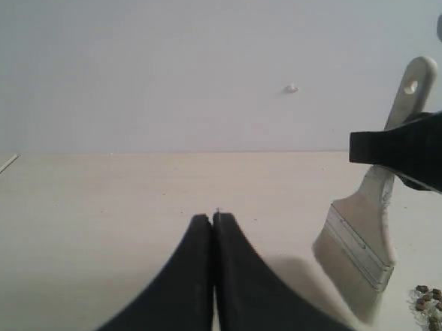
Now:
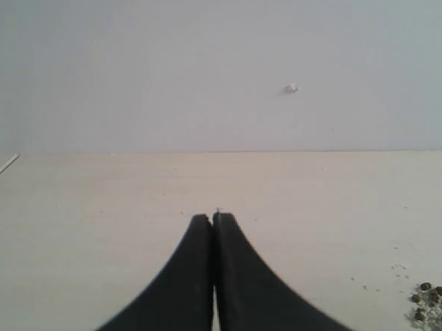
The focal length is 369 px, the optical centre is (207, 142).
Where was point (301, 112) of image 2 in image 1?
[301, 112]
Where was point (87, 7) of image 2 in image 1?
[87, 7]
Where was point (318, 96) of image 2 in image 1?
[317, 96]
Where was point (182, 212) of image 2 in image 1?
[181, 212]
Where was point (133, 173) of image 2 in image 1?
[133, 172]
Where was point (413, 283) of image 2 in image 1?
[410, 285]
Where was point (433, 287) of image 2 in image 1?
[430, 289]
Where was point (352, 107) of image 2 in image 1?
[352, 108]
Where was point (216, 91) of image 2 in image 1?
[215, 92]
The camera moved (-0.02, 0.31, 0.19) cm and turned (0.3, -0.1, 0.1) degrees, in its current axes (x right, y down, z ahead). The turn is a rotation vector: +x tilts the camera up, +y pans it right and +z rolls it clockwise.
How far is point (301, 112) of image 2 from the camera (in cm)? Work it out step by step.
In image 1: (301, 112)
Lens distortion: small
With the camera's turn undone = (301, 112) rotated by (-0.3, 0.1, -0.1) degrees = (302, 114)
Shift in y = 114 − 112 = 2 px, too small to triangulate
Estimated depth ≈ 67.4 cm
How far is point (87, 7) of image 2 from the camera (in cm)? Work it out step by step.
In image 1: (87, 7)
Lens distortion: small
With the camera's turn undone = (87, 7) rotated by (-0.3, 0.1, -0.1) degrees = (88, 9)
Shift in y = 9 − 7 = 2 px, too small to triangulate
Estimated depth ≈ 59.4 cm
